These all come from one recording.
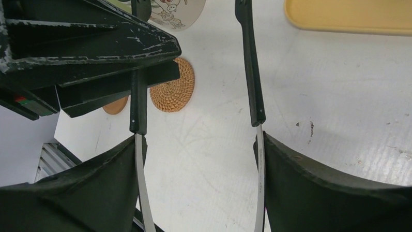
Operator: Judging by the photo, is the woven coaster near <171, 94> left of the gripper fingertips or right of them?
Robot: left
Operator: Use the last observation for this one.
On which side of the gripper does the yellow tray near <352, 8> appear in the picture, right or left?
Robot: right
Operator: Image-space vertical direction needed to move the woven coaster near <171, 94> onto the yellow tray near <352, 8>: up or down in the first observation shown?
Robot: up
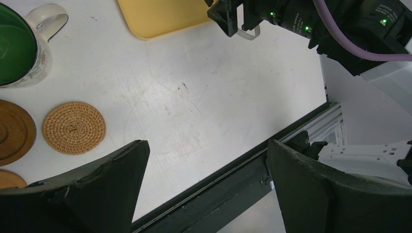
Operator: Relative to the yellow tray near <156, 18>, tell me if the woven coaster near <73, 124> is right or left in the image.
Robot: left
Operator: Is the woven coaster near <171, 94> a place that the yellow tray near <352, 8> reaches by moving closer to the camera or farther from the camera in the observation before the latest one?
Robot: farther
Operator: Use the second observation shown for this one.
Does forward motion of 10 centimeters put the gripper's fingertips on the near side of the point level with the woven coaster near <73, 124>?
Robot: yes
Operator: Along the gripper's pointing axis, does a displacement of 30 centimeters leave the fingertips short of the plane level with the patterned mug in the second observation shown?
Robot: no
